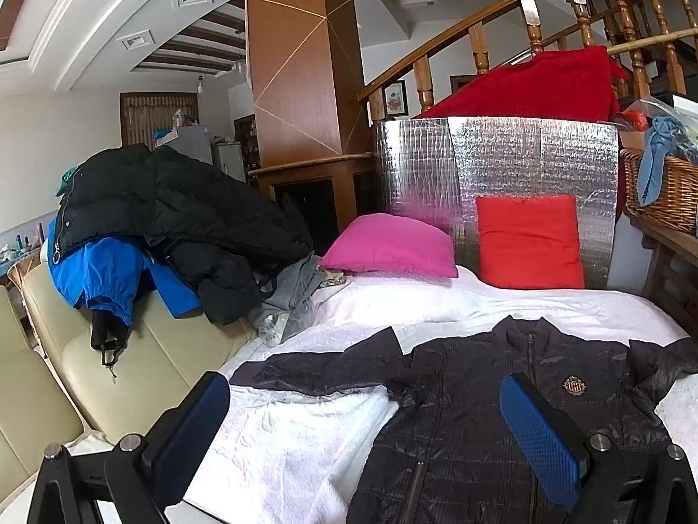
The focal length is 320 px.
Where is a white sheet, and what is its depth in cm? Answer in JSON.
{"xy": [423, 311], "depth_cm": 87.6}
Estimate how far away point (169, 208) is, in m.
0.623
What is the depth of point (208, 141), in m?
3.969
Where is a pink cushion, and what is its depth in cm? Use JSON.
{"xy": [380, 243], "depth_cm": 92.6}
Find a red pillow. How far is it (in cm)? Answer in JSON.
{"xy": [529, 243], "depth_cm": 103.2}
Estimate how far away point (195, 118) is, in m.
4.033
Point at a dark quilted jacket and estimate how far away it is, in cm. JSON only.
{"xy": [449, 514], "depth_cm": 32.3}
